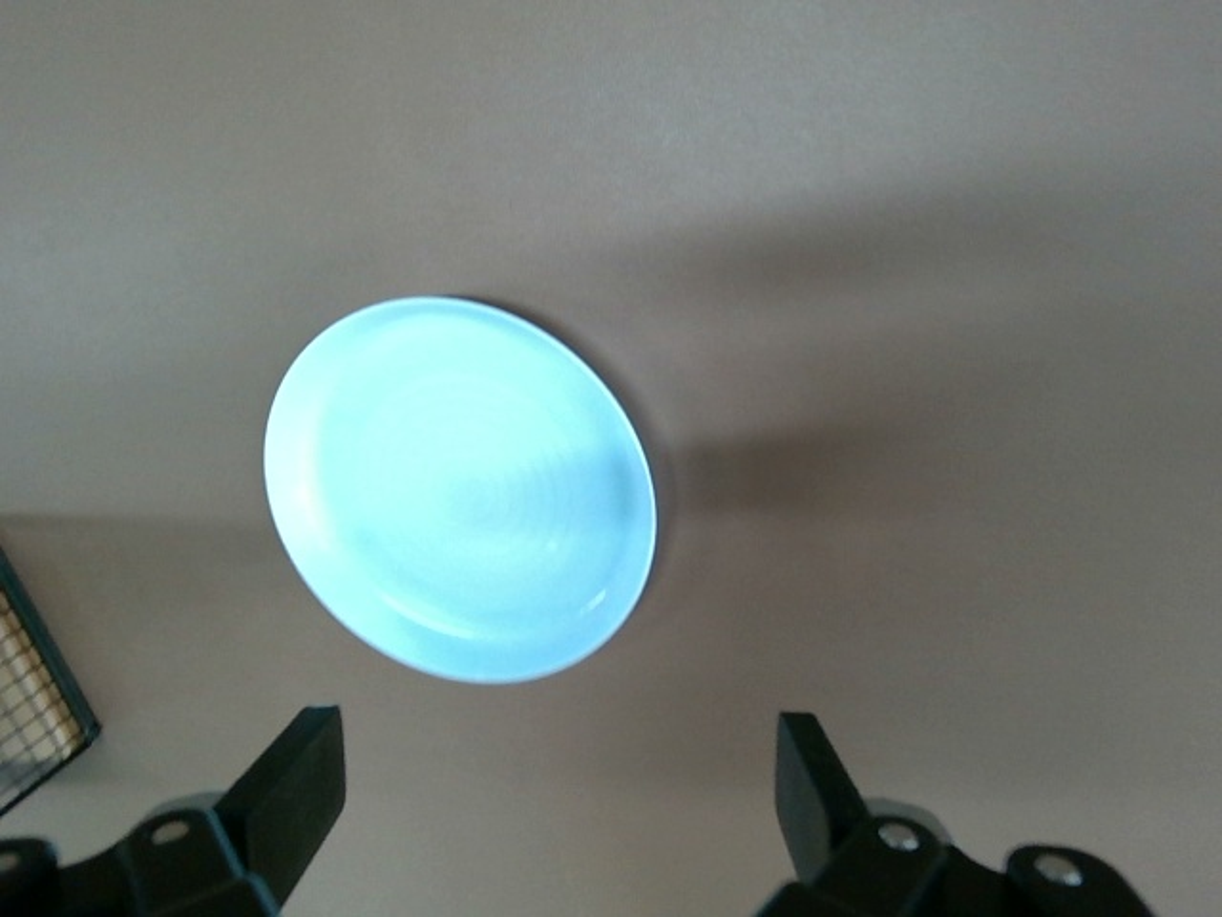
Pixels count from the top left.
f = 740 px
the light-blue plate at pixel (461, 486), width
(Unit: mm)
189 millimetres.
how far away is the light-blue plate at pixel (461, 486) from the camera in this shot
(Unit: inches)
13.6 inches.
